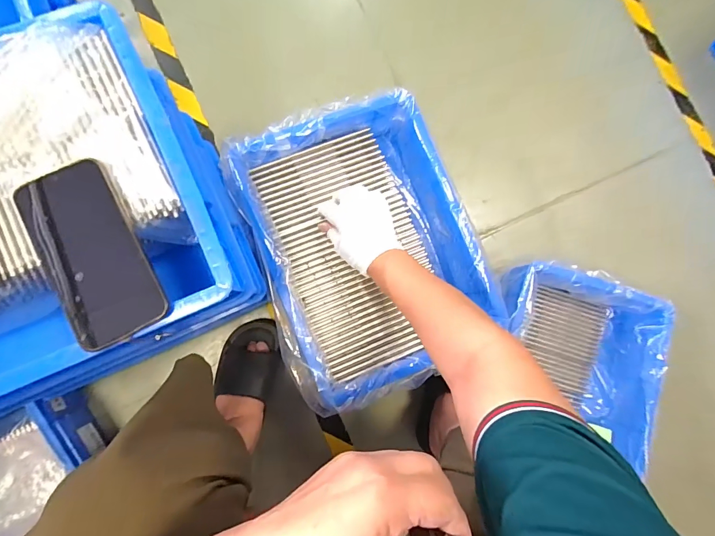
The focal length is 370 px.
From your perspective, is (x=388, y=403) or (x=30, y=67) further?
(x=388, y=403)

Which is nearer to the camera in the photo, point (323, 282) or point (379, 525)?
point (379, 525)

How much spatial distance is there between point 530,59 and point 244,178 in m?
0.705

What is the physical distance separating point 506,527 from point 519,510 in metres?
0.015

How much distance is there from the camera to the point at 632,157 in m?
0.892

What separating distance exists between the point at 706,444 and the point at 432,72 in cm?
113.2

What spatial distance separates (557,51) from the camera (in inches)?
31.02

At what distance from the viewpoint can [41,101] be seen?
13.32 inches

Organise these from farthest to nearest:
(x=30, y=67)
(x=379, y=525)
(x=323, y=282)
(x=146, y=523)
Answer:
(x=323, y=282) → (x=30, y=67) → (x=146, y=523) → (x=379, y=525)

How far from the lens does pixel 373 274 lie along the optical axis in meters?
0.498

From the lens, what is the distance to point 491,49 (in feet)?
2.886

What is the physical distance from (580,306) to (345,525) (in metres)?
0.735

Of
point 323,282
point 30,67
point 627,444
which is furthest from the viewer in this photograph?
point 627,444

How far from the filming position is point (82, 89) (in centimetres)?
34.7

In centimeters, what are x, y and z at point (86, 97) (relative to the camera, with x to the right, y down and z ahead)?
(-25.2, -15.8, 34.7)

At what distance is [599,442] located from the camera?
24.9cm

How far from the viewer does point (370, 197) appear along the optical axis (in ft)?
1.830

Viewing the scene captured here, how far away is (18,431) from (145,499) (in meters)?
0.519

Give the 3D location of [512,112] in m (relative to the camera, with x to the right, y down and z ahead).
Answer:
(0.362, -0.363, 0.873)

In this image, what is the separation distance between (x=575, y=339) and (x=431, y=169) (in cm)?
49.2

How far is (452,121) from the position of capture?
37.75 inches

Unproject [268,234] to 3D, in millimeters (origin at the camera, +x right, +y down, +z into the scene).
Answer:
(-130, -49, 547)

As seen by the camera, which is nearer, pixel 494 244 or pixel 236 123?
pixel 494 244
